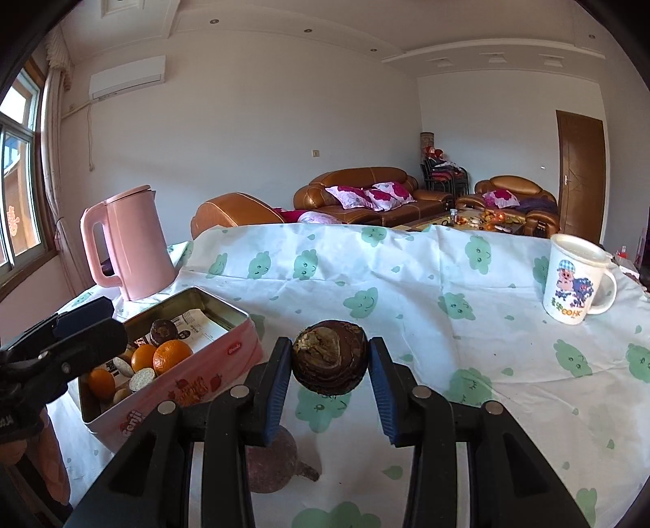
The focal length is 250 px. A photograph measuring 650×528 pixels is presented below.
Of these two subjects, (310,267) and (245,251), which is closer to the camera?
(310,267)

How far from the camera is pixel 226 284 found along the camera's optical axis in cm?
41.1

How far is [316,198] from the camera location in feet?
8.386

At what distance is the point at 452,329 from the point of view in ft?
0.796

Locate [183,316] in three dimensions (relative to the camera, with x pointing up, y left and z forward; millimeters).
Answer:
(-51, 203, 305)

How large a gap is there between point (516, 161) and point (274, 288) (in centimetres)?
431.9

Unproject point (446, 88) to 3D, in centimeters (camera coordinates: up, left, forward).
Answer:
(342.7, -212.1, 310.9)

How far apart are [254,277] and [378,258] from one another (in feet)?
0.699

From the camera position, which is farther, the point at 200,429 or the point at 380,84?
the point at 380,84

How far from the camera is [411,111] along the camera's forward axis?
3.576 m

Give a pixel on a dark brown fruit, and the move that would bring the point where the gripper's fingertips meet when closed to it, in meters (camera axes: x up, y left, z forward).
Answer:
(330,356), offset (0.003, 0.000, -0.024)

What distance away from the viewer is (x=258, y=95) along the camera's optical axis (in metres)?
2.110

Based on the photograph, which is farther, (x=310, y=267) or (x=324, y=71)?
(x=324, y=71)

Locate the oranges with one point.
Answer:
(171, 355)

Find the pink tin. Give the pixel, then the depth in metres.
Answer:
[195, 382], 0.180 metres

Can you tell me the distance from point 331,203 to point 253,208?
1330 millimetres

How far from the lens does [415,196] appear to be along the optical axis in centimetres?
321.2

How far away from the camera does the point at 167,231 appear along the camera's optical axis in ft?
6.604

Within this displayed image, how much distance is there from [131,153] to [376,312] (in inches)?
100.47

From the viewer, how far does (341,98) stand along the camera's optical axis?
2.730 m
